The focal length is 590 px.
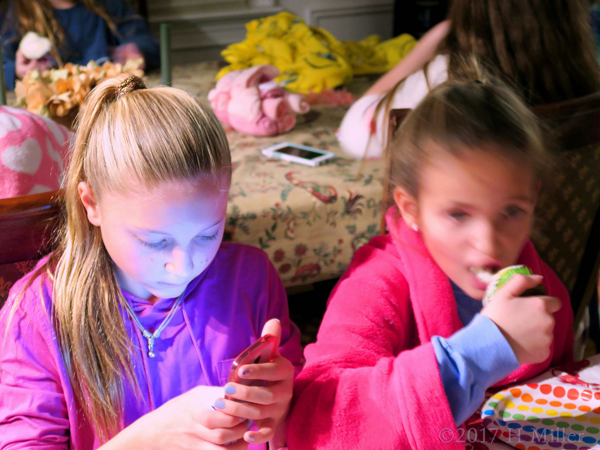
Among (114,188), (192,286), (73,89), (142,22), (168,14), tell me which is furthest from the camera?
(168,14)

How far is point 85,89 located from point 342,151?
742 millimetres

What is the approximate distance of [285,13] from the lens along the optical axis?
274 centimetres

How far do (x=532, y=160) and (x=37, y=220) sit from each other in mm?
691

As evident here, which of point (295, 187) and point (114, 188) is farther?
point (295, 187)

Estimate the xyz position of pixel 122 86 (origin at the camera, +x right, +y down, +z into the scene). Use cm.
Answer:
(-25, -19, 81)

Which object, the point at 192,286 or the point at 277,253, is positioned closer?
the point at 192,286

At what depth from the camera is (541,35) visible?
48.9 inches

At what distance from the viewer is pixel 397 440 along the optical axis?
0.66 meters

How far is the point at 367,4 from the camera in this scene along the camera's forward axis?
12.7 feet

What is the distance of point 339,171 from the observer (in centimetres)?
163

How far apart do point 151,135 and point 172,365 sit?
35cm

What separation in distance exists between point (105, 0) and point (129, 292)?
2164mm

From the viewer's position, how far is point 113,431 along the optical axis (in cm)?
84

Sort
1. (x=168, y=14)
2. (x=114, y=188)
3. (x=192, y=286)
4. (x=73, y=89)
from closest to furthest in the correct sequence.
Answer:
(x=114, y=188) → (x=192, y=286) → (x=73, y=89) → (x=168, y=14)

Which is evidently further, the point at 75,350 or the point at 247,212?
the point at 247,212

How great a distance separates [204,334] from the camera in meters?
0.90

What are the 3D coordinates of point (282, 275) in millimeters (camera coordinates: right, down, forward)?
(-46, 133, 1532)

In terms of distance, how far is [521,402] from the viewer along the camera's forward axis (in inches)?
31.2

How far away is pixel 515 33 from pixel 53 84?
1.07 m

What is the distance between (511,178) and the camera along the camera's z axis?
753 mm

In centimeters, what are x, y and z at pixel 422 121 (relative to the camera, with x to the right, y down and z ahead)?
(17, -14, 81)

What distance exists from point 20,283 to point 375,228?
957 mm
